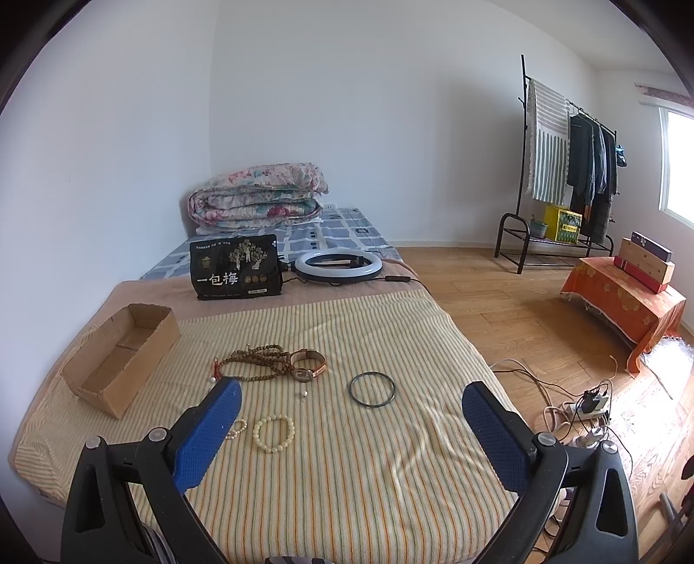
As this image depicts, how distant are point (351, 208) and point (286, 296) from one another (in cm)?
127.8

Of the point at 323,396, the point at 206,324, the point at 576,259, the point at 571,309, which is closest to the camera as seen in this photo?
the point at 323,396

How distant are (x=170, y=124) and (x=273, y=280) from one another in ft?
3.645

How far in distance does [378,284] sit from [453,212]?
1.560 m

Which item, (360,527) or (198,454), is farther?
(360,527)

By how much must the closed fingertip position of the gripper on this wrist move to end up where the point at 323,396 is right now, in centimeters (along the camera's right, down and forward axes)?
(-3.9, 10.4, 24.8)

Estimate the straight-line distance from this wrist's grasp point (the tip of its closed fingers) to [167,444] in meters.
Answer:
0.091

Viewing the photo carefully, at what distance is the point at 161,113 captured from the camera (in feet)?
2.502

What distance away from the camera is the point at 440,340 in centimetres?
48.7

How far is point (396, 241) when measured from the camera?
6.496ft

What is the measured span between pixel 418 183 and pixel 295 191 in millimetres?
979

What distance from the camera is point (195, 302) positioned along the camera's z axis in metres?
0.615

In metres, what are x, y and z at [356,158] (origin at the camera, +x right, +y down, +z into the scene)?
(0.048, -0.975, 1.633)

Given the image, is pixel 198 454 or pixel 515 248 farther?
pixel 515 248

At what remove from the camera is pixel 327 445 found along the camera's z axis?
11.98 inches

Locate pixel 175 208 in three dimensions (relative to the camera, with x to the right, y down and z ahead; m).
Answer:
(-0.883, -0.476, 1.091)

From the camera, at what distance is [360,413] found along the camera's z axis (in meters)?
0.350

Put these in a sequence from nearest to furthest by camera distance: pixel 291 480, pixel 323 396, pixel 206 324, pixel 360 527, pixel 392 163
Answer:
pixel 360 527
pixel 291 480
pixel 323 396
pixel 206 324
pixel 392 163

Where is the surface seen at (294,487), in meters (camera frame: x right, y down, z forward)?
(-0.063, 0.214, 0.248)

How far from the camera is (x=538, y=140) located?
1263 mm

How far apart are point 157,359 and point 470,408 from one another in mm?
523

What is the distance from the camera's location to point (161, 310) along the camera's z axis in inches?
18.46

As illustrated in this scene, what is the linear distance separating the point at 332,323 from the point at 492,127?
6.914 feet

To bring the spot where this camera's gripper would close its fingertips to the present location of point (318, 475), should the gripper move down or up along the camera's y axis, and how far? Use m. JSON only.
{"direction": "down", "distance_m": 0.168}

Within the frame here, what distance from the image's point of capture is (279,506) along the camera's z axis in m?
0.225

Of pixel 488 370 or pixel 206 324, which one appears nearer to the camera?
pixel 488 370

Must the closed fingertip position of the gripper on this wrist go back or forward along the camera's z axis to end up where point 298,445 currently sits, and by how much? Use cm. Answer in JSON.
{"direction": "forward", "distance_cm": 17.3}
